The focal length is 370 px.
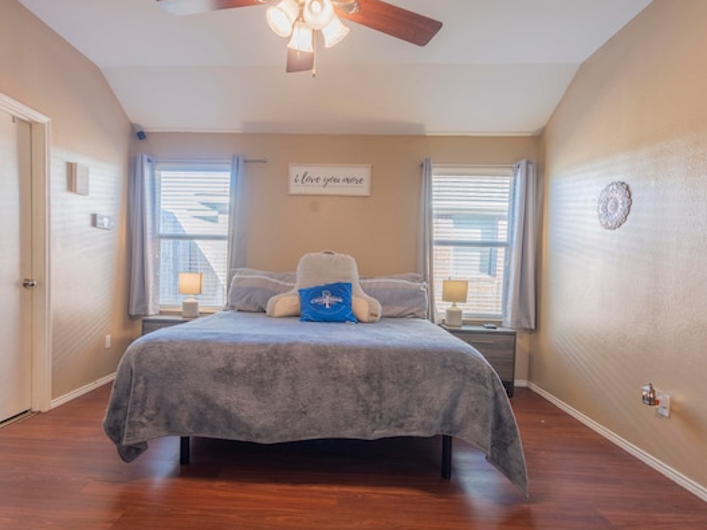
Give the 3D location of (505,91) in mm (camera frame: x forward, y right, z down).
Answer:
(3140, 1255, -1438)

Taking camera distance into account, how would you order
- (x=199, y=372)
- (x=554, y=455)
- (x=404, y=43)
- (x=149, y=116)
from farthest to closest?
(x=149, y=116) → (x=404, y=43) → (x=554, y=455) → (x=199, y=372)

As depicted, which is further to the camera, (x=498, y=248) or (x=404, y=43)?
(x=498, y=248)

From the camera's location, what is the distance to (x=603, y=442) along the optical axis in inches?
93.2

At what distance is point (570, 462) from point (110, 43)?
415 cm

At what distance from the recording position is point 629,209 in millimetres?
2360

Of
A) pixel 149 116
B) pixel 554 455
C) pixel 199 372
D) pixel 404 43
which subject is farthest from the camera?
pixel 149 116

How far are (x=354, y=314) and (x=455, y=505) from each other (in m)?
1.34

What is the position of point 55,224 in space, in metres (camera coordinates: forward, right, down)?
(2.57, -2.14, -0.29)

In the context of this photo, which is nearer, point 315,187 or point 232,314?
point 232,314

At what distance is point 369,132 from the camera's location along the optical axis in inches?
138

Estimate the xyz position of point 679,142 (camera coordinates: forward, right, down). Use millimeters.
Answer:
(2032, 1726, -647)

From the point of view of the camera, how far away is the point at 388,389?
1738 mm

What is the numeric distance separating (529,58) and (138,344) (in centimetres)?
329

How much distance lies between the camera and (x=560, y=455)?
217cm

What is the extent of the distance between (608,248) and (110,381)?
162 inches

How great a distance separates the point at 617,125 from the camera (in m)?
2.50

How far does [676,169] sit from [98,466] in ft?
11.3

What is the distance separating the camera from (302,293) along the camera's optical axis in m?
2.78

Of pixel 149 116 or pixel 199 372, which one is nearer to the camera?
pixel 199 372

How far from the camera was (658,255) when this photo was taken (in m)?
2.13

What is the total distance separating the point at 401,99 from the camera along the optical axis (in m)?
3.22

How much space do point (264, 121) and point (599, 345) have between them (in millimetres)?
3265
